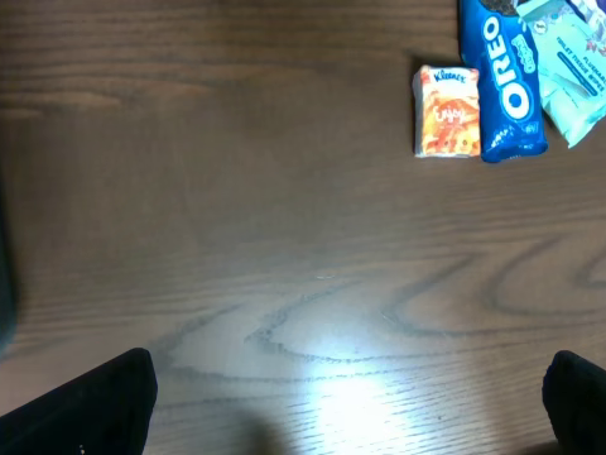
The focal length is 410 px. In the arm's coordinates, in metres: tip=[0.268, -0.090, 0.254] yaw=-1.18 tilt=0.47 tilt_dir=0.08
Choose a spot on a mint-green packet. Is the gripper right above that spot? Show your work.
Mint-green packet: at (587, 67)
Spot straight below the gripper: (300, 263)
Gap right in the image ≈ 0.240 m
Gap up in the image ≈ 0.169 m
Image right, in the arm's axes = (cos(yaw), sin(yaw)) = (cos(-1.18), sin(-1.18)) = (0.381, -0.925)
Image up, in the arm's axes = (-sin(yaw), cos(yaw)) = (0.925, 0.381)
Move = gap right × image right + gap up × image up = 0.240 × (0.381, -0.925) + 0.169 × (0.925, 0.381) = (0.248, -0.158) m
Goal = tip + move = (0.268, -0.090) + (0.248, -0.158) = (0.516, -0.248) m
Length of the move = √(0.248² + (-0.158)²) = 0.294 m
Lined up (within 0.02 m)? 0.294 ≥ 0.02, so no
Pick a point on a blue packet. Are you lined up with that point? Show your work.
Blue packet: at (498, 46)
Spot straight below the gripper: (300, 263)
Gap right in the image ≈ 0.161 m
Gap up in the image ≈ 0.183 m
Image right, in the arm's axes = (cos(yaw), sin(yaw)) = (cos(-1.18), sin(-1.18)) = (0.381, -0.925)
Image up, in the arm's axes = (-sin(yaw), cos(yaw)) = (0.925, 0.381)
Move = gap right × image right + gap up × image up = 0.161 × (0.381, -0.925) + 0.183 × (0.925, 0.381) = (0.231, -0.079) m
Goal = tip + move = (0.268, -0.090) + (0.231, -0.079) = (0.499, -0.169) m
Length of the move = √(0.231² + (-0.079)²) = 0.244 m
Lined up (within 0.02 m)? 0.244 ≥ 0.02, so no
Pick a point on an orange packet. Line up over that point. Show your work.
Orange packet: at (443, 86)
Spot straight below the gripper: (300, 263)
Gap right in the image ≈ 0.113 m
Gap up in the image ≈ 0.147 m
Image right, in the arm's axes = (cos(yaw), sin(yaw)) = (cos(-1.18), sin(-1.18)) = (0.381, -0.925)
Image up, in the arm's axes = (-sin(yaw), cos(yaw)) = (0.925, 0.381)
Move = gap right × image right + gap up × image up = 0.113 × (0.381, -0.925) + 0.147 × (0.925, 0.381) = (0.179, -0.049) m
Goal = tip + move = (0.268, -0.090) + (0.179, -0.049) = (0.447, -0.139) m
Length of the move = √(0.179² + (-0.049)²) = 0.186 m
Lined up before the move (within 0.02 m)? 0.186 ≥ 0.02, so no
